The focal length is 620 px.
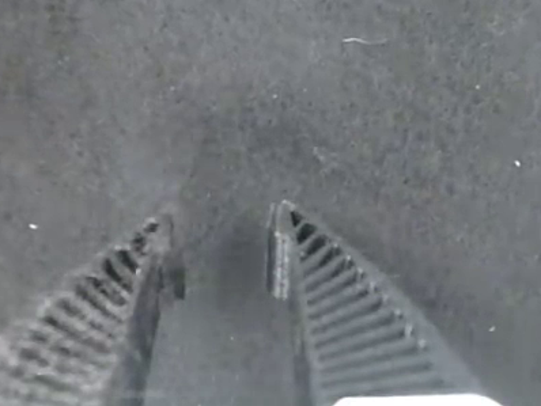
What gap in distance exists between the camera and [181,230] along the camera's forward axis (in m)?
0.14

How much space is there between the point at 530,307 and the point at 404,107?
0.06 m

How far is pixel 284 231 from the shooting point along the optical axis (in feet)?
0.41

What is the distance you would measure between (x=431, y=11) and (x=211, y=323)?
87 mm

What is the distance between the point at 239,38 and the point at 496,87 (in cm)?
6.1

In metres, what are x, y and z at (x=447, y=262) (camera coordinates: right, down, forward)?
(0.041, 0.014, 0.147)

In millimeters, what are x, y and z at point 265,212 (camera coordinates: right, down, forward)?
(-1, 2, 140)

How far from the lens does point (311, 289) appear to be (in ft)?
0.37

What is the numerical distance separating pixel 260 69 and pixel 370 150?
0.102 feet

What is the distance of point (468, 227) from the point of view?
14.7cm

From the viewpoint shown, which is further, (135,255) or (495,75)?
(495,75)

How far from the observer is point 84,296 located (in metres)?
0.10

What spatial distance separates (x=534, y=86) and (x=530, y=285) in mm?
47

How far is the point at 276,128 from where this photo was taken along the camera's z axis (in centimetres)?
13.8

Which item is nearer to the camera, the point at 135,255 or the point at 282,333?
the point at 135,255

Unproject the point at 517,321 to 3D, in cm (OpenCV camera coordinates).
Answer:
(5.7, 2.7, 15.1)

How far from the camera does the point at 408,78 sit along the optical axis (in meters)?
0.14

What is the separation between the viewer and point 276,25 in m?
0.14

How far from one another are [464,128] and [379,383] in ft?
0.24

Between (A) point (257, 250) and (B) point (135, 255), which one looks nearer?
(B) point (135, 255)

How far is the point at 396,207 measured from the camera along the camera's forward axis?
0.14m
